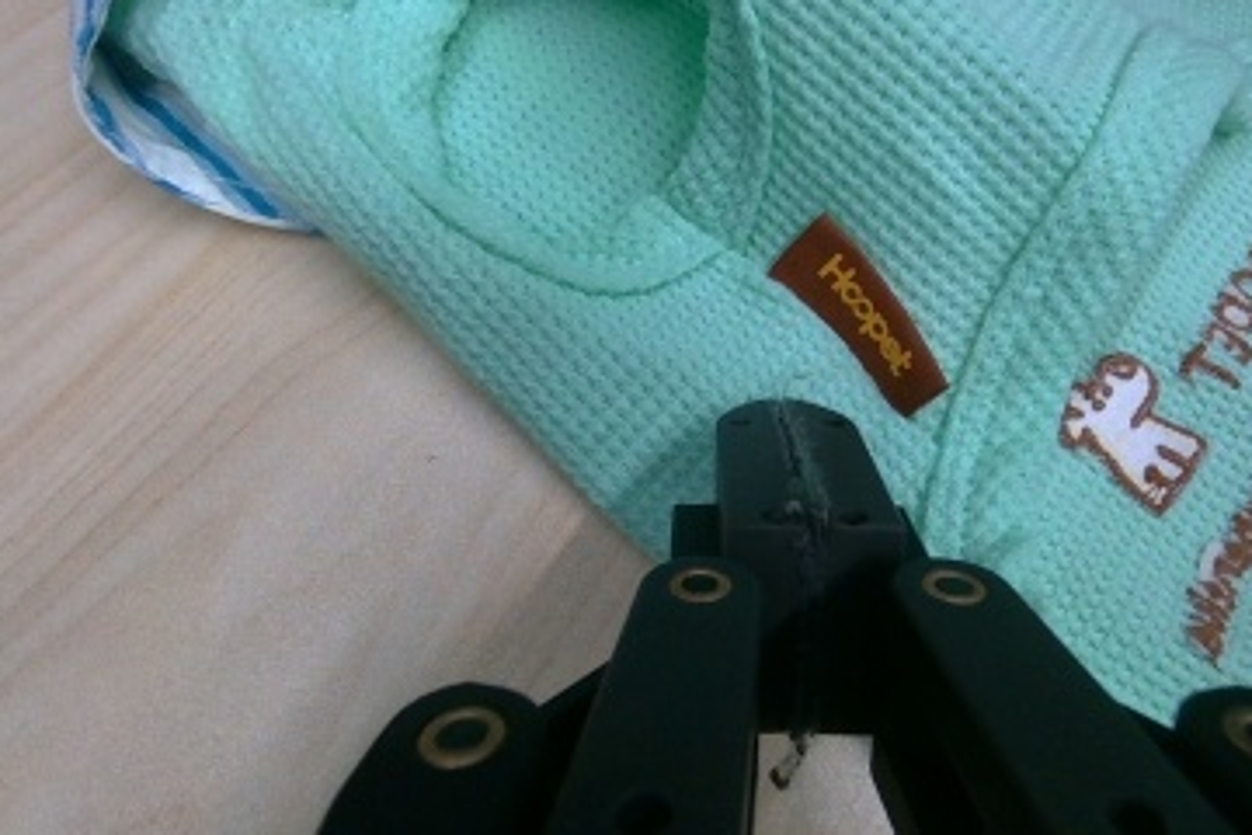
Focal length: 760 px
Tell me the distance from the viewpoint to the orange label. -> 10.9 cm
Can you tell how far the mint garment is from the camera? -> 11.4 cm
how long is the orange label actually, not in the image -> 2.9 cm
